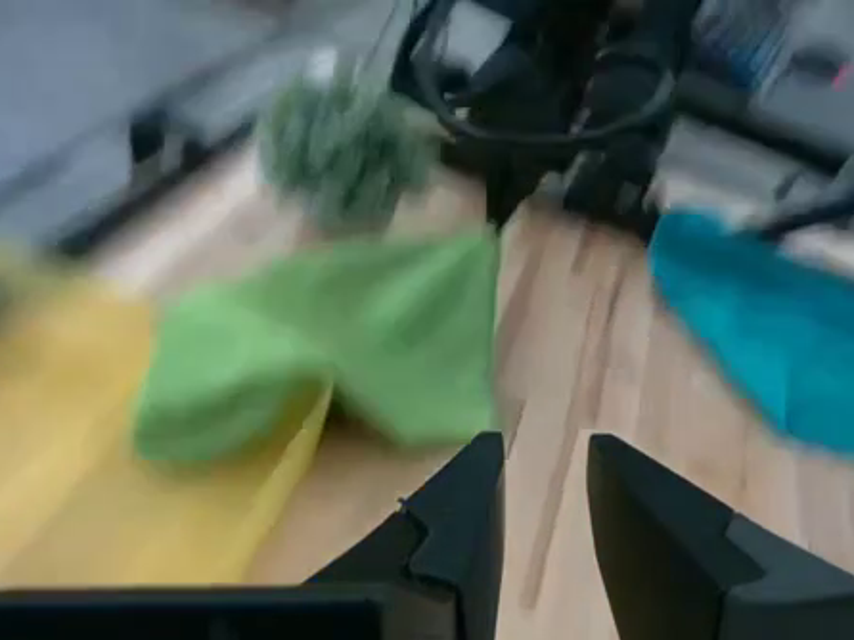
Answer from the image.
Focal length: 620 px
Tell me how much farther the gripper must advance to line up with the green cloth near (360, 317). roughly 0.292 metres
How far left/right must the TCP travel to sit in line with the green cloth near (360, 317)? left by 0.097 metres
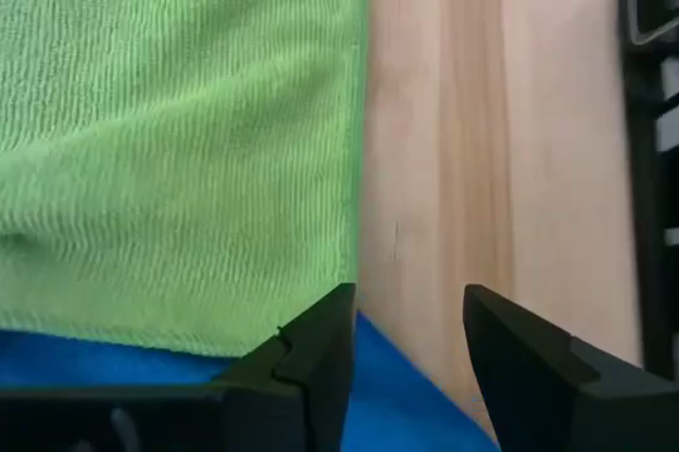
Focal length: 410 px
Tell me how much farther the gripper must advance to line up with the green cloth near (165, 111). roughly 0.052 metres
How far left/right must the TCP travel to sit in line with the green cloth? left by 0.084 metres
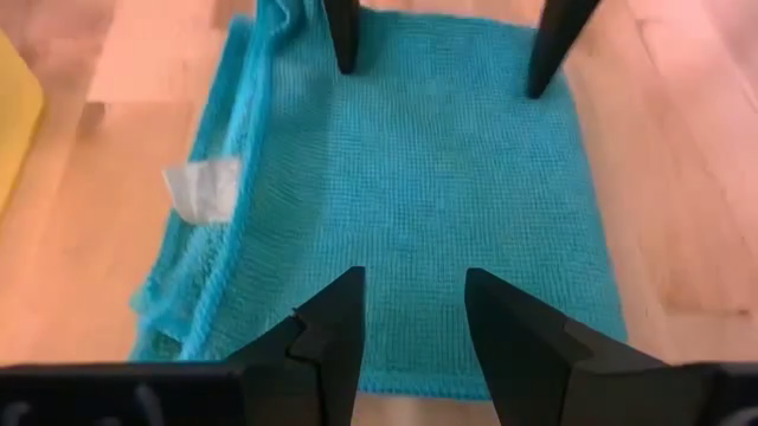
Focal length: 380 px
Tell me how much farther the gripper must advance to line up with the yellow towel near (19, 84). roughly 0.053 metres
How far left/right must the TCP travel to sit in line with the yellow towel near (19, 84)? left by 0.146 metres
